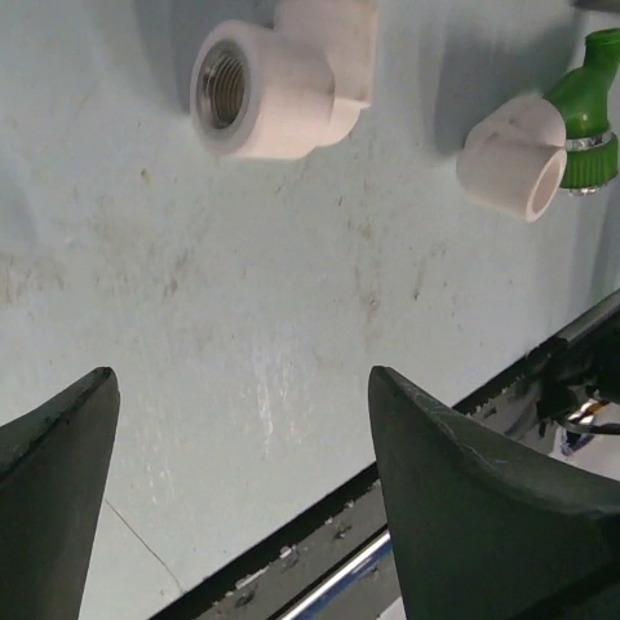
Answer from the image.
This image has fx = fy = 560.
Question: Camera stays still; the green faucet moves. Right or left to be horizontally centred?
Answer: left

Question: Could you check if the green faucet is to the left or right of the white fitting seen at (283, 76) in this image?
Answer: right

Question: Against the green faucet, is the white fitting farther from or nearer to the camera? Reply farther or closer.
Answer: closer

